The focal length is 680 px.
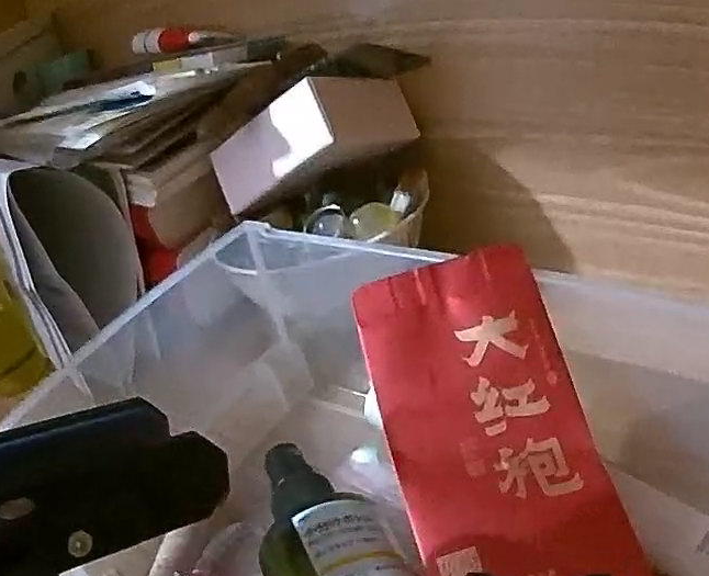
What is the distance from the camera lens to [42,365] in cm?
39.4

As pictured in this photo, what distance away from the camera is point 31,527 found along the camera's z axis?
10.4 centimetres

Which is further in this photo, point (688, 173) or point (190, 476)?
point (688, 173)

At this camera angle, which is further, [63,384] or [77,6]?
[77,6]

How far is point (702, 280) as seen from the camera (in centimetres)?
28.7

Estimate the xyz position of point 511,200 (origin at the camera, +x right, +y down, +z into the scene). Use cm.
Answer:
(7.7, -4.5, 33.2)

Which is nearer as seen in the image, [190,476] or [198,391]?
[190,476]

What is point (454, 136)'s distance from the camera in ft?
1.095

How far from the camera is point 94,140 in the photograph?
27.6 cm

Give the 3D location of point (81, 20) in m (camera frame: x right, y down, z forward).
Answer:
(-0.213, -0.205, 0.454)

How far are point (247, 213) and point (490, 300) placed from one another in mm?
170

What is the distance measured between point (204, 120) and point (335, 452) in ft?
0.514

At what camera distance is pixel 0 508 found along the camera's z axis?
0.107 m

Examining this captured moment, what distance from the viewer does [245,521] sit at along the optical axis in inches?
9.41

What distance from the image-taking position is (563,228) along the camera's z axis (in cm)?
32.1

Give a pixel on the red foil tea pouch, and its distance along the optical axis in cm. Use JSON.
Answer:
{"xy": [496, 425], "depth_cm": 17.8}

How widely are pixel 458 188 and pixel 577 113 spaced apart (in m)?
0.079

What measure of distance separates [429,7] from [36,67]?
0.312 metres
